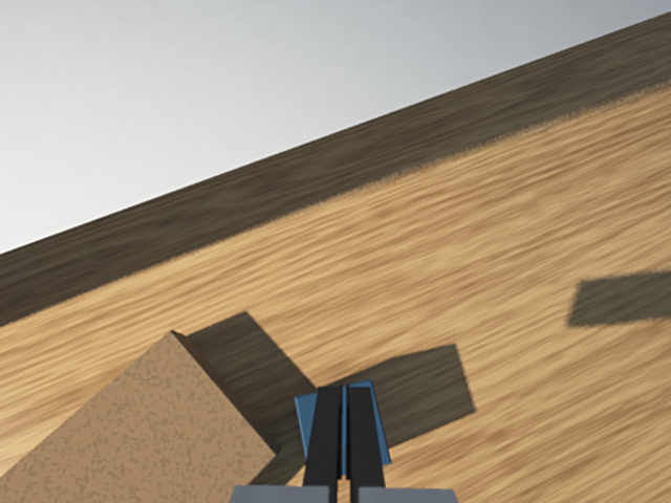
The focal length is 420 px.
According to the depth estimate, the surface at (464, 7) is one thousand five hundred thirty-nine millimetres from the camera.
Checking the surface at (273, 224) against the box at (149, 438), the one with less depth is the box at (149, 438).
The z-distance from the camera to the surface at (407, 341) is two hundred forty-two millimetres.
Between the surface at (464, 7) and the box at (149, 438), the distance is one thousand seven hundred fifty-two millimetres.
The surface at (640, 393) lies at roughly two hundred thirty-seven millimetres from the camera.
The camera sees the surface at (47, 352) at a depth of two hundred thirty-four millimetres.
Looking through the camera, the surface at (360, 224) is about two hundred sixty-four millimetres away.
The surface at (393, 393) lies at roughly two hundred thirty-three millimetres from the camera.
